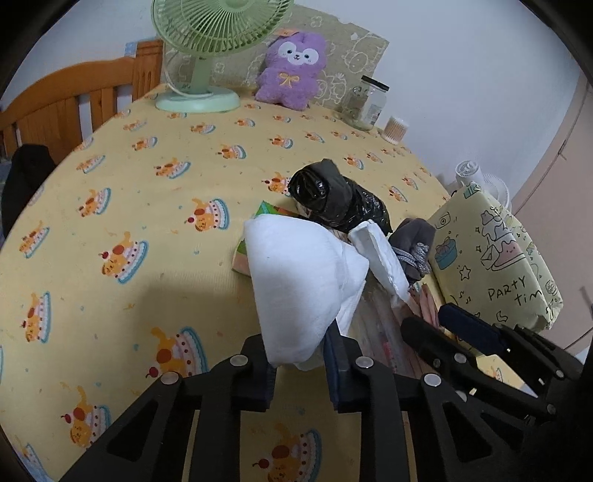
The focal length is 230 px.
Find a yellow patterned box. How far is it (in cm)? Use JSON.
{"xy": [489, 268], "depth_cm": 14.6}
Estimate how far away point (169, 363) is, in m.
0.100
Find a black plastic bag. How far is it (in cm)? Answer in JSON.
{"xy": [336, 201], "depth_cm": 14.0}
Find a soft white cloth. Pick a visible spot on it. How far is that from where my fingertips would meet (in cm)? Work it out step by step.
Where the fingertips would meet: at (298, 318), depth ≈ 13.1 cm
Soft white cloth: at (307, 277), depth ≈ 9.3 cm
Ahead = object depth − fingertip depth = 9.3 − 13.1 = -3.8 cm
Right of the fingertips ≈ 0.4 cm
Down from the fingertips ≈ -2.7 cm
Distance = √(ahead² + right² + down²) = √((-3.8)² + 0.4² + (-2.7)²) = 4.7 cm
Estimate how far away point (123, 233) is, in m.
0.135
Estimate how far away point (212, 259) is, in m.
0.149
